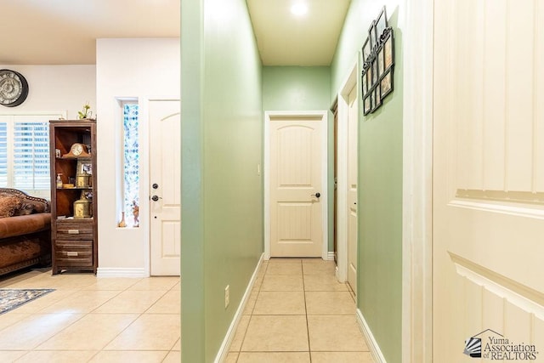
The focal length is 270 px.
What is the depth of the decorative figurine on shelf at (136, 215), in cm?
341.6
